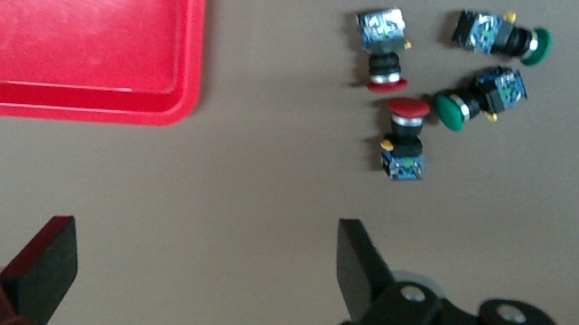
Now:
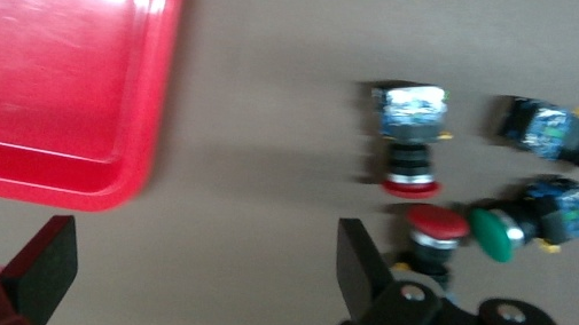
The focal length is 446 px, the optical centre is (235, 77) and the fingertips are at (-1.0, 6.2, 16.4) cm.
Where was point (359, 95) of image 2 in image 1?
[344, 22]
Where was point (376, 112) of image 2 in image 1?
[357, 33]
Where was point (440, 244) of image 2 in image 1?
[413, 123]
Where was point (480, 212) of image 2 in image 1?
[442, 98]
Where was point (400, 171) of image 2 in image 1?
[380, 74]
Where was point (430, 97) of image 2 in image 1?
[393, 18]
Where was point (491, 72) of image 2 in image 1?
out of view
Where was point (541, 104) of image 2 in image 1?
[479, 14]
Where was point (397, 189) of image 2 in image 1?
[378, 88]
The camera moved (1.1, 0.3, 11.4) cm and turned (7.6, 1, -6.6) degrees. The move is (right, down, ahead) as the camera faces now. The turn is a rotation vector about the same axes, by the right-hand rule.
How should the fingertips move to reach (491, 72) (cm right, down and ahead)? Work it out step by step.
Same point in image 1: out of view, so can't triangulate
Depth ≈ 32.2 cm
Right of the camera ≈ 18.7 cm
Down from the camera ≈ -0.3 cm
Offset = (right, down, depth) − fingertips = (18.7, -0.3, 32.2) − (-1.0, 6.2, 16.4) = (19.7, -6.5, 15.8) cm
Between the fingers? no
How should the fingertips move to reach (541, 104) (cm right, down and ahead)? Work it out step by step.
Same point in image 1: (479, 14)
Lens distortion: small
Corrected for the turn = (479, 14) rotated by (-7.6, -1, 6.6) degrees = (470, 101)
Parallax in x = 470 − 541 = -71 px
Pixels from centre = 470 − 235 = 235 px
Depth = (focal length × move right − pixels from centre × move ahead) / parallax = (446 × 1.1 − 235 × 11.4) / (-71) = (490.6 − 2679) / (-71) = -2188.4 / (-71) = 30.8 cm
Right of the camera ≈ 21.4 cm
Down from the camera ≈ 1.9 cm
Offset = (right, down, depth) − fingertips = (21.4, 1.9, 30.8) − (-1.0, 6.2, 16.4) = (22.4, -4.3, 14.4) cm
Between the fingers? no
